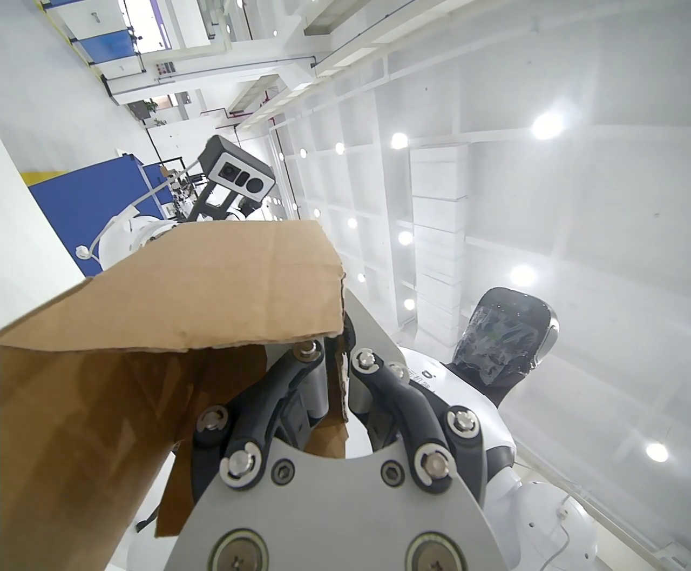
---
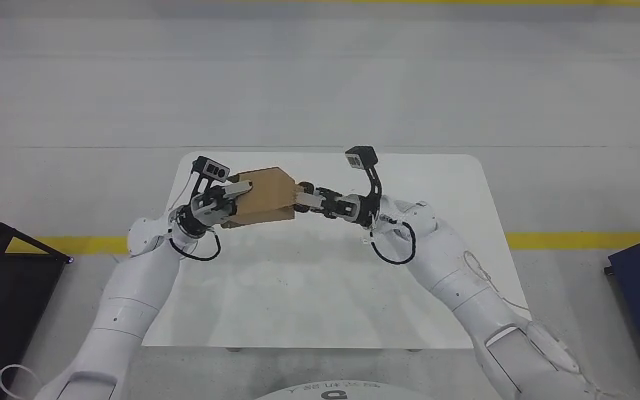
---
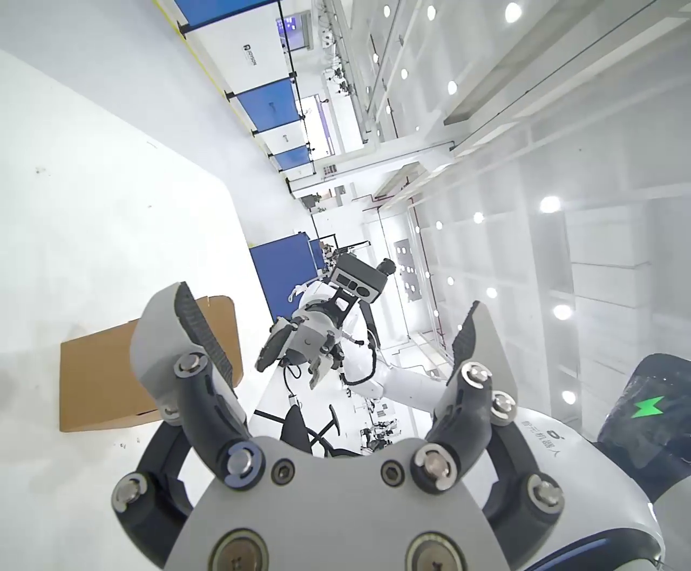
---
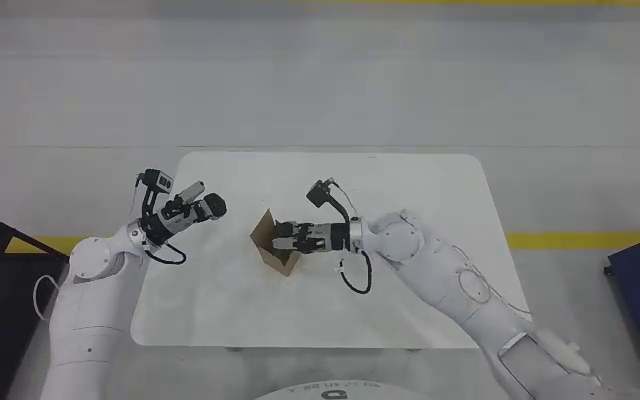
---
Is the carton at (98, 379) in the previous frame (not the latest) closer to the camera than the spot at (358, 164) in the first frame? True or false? true
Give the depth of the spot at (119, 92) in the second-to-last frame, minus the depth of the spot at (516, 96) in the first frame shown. -1.91 m
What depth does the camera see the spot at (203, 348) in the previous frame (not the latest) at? 0.08 m
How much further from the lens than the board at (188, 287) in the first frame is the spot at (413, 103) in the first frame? 4.37 m
